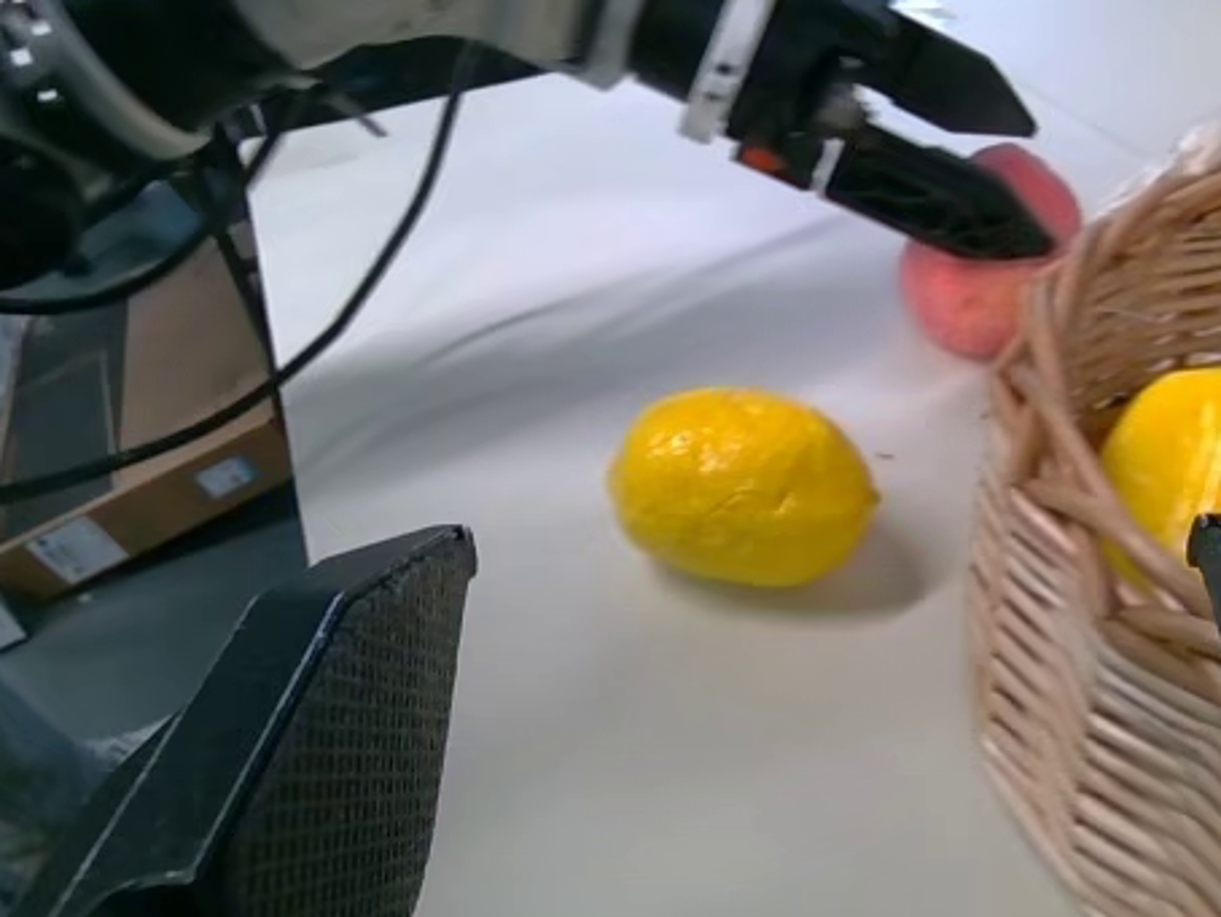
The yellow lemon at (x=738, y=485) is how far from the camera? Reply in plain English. Measured from the camera, the yellow lemon at (x=738, y=485) is 10.6 inches away.
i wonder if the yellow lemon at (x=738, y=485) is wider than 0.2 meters no
